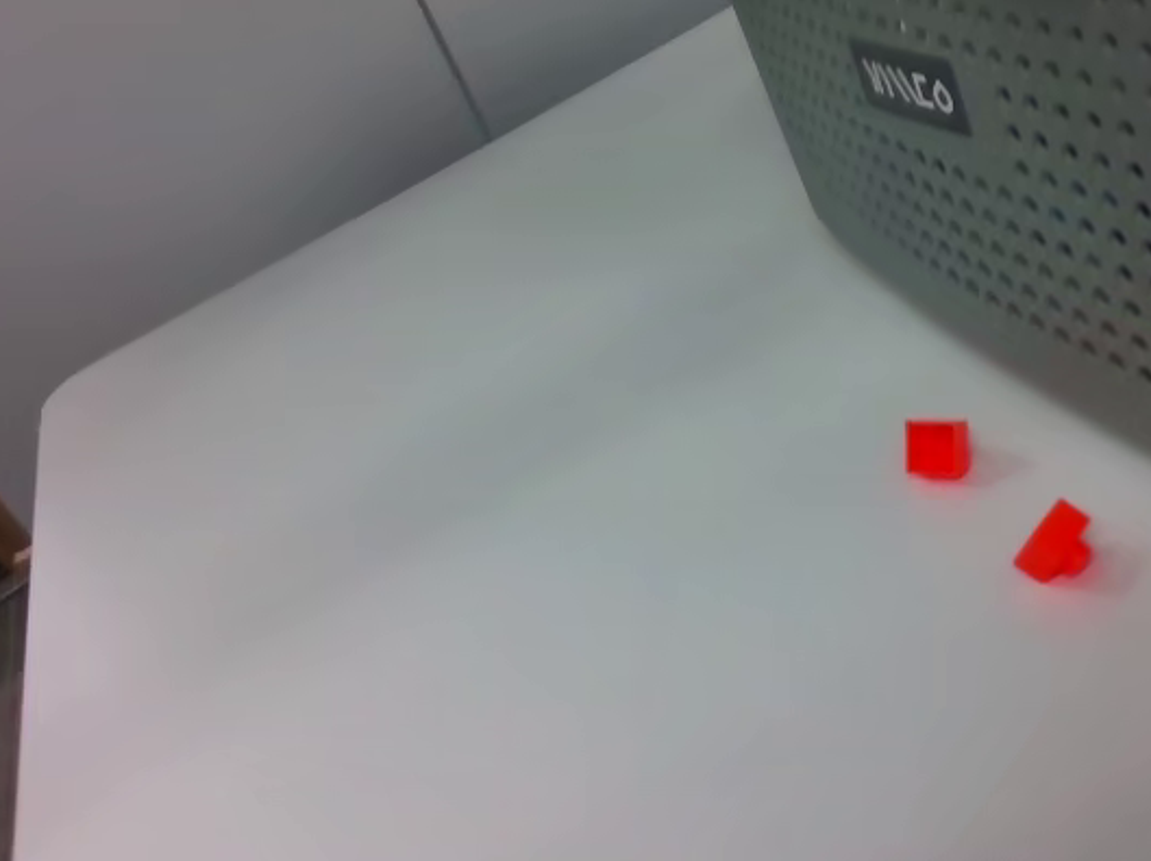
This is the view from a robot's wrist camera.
[request] Could you tell me how far apart the label near (910, 85) and the small red block near (934, 444) really are (meters)?
[reply] I'd say 0.10 m.
[request] how wide the small red block near (934, 444) is (meters)?
[reply] I'd say 0.02 m.
